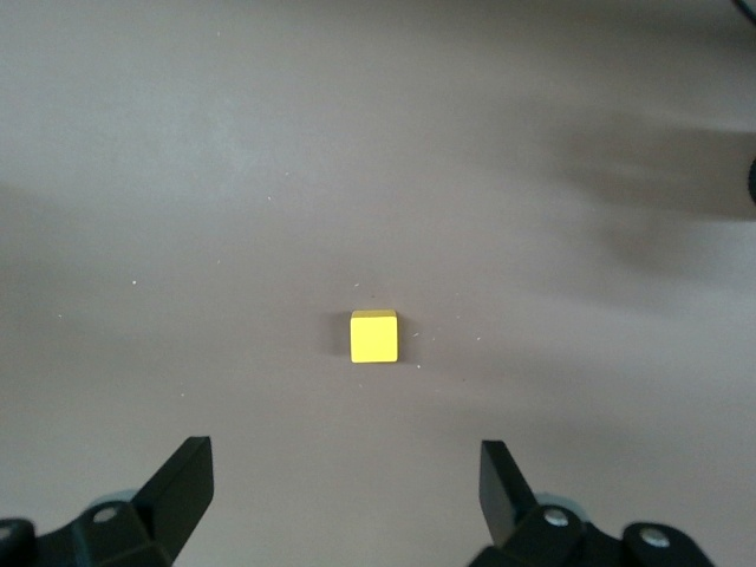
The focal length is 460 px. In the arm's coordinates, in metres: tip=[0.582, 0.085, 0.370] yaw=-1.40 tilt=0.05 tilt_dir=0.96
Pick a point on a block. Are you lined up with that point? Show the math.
Block: at (373, 330)
Going straight down, the gripper lands at: (379, 317)
Error right in the image ≈ -0.006 m
Error up in the image ≈ -0.013 m
Image right, in the arm's axes = (cos(yaw), sin(yaw)) = (cos(-1.40), sin(-1.40)) = (0.170, -0.985)
Image up, in the arm's axes = (-sin(yaw), cos(yaw)) = (0.985, 0.170)
Move = error right × image right + error up × image up = -0.006 × (0.170, -0.985) + (-0.013) × (0.985, 0.170) = (-0.014, 0.004) m
Target = tip + move = (0.582, 0.085) + (-0.014, 0.004) = (0.568, 0.089) m
Distance to move = √((-0.014)² + 0.004²) = 0.015 m
Lined up (within 0.02 m)? 0.015 < 0.02, so yes
